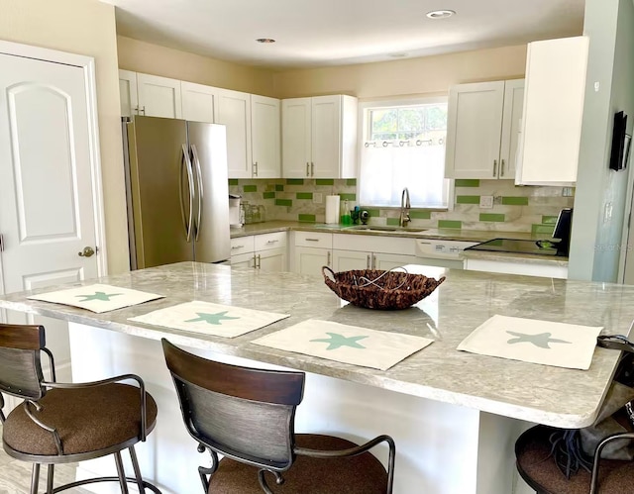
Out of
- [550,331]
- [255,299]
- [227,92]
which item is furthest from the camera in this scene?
[227,92]

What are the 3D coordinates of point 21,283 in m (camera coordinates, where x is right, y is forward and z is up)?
(-1.70, 2.82, -0.21)

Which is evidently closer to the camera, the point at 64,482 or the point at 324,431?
the point at 324,431

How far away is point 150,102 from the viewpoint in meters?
3.76

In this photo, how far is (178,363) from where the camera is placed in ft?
3.61

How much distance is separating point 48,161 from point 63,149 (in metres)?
0.13

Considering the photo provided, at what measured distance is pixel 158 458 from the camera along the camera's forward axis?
194 cm

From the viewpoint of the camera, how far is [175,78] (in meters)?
4.33

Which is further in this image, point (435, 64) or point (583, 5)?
point (435, 64)

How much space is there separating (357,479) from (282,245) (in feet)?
12.2

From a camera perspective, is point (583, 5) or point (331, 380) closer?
point (331, 380)

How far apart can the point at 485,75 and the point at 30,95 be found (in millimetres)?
3498

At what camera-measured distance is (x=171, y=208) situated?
3.47 m

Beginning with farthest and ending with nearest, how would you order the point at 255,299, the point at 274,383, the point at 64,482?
the point at 64,482, the point at 255,299, the point at 274,383

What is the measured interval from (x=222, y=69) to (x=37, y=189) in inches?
96.8

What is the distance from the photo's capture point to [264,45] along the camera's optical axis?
4.13 meters

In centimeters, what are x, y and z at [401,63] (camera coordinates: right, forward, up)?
(81, 467, 174)

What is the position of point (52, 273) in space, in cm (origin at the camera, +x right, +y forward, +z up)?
(-160, 298, -16)

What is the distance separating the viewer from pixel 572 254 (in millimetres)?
2705

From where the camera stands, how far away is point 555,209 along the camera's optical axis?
13.5ft

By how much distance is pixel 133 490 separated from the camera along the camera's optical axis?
2051 mm

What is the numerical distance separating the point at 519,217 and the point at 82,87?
3.54 metres

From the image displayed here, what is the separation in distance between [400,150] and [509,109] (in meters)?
1.16
